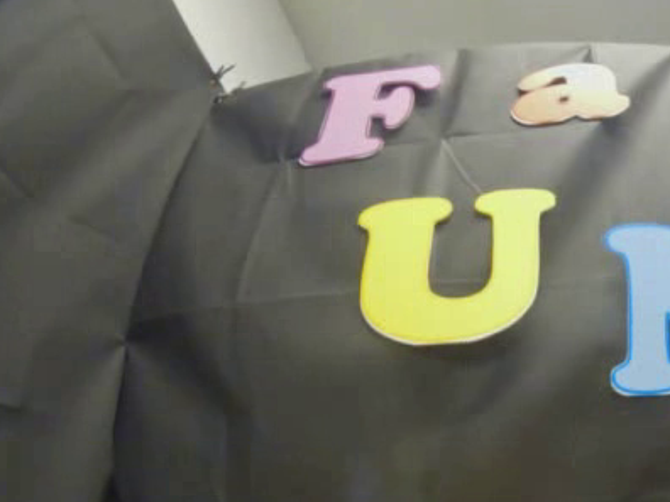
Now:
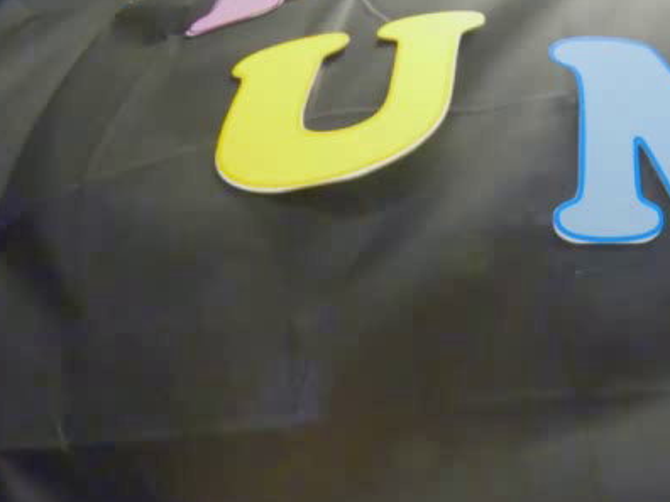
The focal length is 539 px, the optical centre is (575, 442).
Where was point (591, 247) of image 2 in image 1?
[636, 398]
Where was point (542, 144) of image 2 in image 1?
[603, 315]
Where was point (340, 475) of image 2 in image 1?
out of view
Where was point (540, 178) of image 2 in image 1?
[602, 343]
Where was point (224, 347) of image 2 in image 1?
[372, 455]
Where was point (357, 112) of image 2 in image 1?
[470, 282]
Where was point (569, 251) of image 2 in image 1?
[621, 400]
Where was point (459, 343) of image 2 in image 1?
[546, 463]
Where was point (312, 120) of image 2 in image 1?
[435, 285]
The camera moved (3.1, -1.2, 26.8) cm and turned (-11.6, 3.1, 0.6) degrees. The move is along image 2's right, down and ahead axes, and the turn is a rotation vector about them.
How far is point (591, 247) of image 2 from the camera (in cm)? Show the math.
In image 1: (636, 398)
Lens distortion: too large to triangulate
Depth by eye ≈ 53.6 cm
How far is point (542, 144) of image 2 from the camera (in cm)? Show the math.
In image 1: (603, 315)
Lens distortion: too large to triangulate
Depth by eye ≈ 51.5 cm
